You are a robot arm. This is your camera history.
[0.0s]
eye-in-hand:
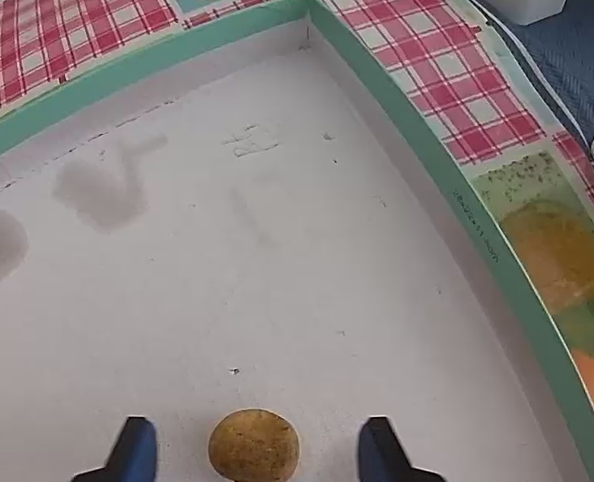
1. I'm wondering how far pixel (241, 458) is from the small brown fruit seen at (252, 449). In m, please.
0.004 m.
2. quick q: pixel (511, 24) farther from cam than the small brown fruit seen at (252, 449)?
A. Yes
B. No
A.
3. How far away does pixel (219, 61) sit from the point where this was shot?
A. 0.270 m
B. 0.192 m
B.
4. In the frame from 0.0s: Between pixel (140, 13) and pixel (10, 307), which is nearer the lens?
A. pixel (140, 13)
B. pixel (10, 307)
B.
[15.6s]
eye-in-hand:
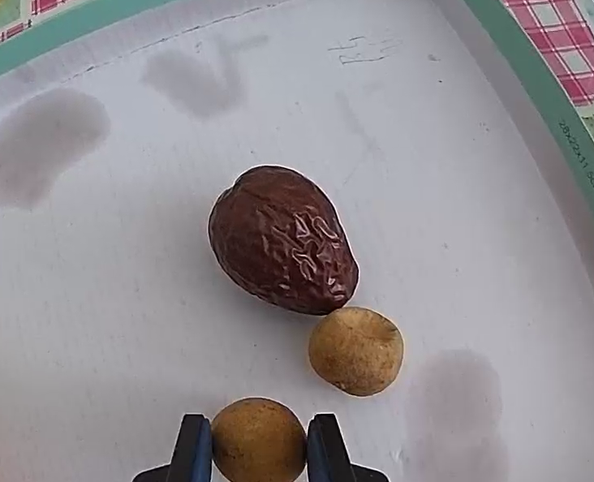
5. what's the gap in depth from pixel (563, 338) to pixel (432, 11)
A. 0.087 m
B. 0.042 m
B.
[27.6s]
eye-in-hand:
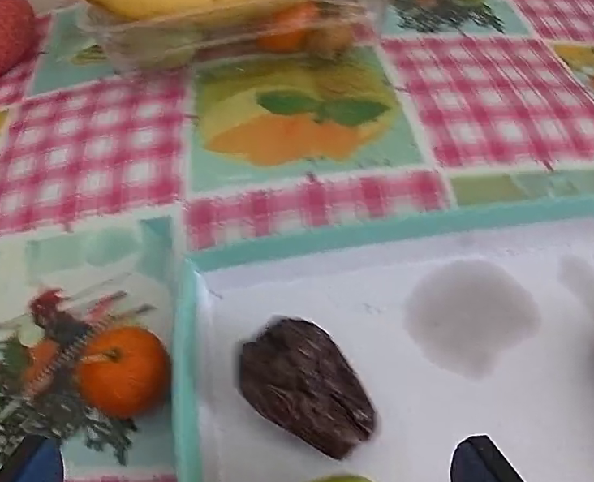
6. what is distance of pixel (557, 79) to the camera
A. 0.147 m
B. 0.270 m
B.
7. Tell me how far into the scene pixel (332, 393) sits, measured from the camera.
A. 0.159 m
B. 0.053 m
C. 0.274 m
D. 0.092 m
A.
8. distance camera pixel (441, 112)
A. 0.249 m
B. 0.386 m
A.
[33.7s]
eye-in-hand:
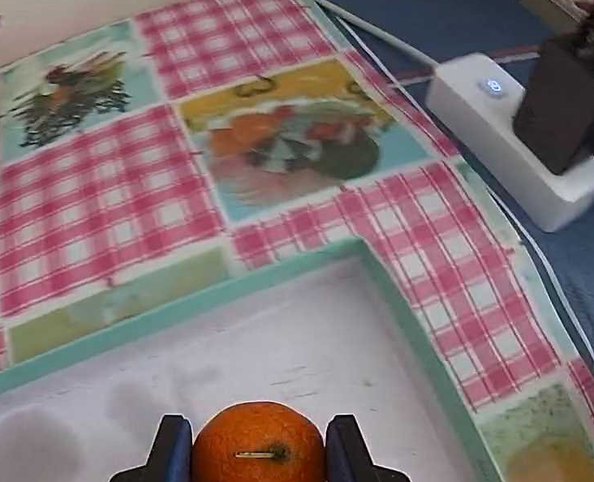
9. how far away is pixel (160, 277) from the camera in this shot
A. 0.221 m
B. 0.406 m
A.
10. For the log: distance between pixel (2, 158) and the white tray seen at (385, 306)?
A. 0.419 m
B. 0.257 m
B.
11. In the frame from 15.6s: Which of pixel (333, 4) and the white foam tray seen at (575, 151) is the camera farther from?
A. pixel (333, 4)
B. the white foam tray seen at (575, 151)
A.
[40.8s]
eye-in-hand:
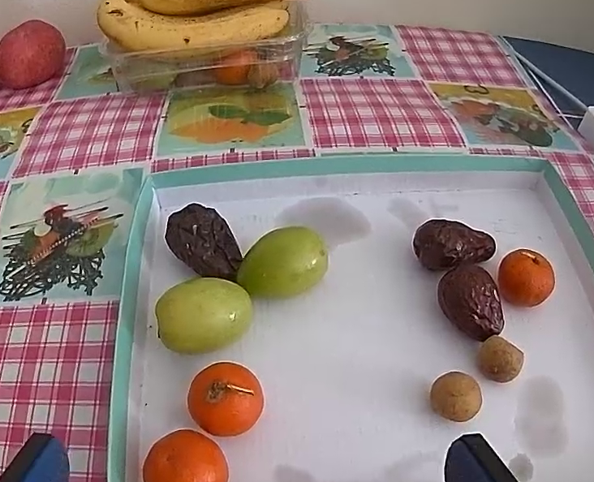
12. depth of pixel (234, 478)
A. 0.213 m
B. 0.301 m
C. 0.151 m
A.
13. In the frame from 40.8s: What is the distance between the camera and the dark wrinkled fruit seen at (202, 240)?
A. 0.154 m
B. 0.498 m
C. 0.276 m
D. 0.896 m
C.
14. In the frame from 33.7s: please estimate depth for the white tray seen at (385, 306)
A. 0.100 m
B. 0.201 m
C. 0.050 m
B.
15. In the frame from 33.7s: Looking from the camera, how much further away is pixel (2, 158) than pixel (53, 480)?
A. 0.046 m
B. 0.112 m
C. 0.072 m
B.
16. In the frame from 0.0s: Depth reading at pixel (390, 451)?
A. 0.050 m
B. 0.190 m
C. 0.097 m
C.
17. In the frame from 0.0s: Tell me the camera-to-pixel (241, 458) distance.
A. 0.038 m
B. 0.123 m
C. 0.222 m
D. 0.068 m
B.
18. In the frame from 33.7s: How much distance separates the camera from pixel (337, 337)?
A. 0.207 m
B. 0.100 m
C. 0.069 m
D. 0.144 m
A.
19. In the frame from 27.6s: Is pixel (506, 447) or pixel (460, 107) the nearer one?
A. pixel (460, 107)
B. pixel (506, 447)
B.
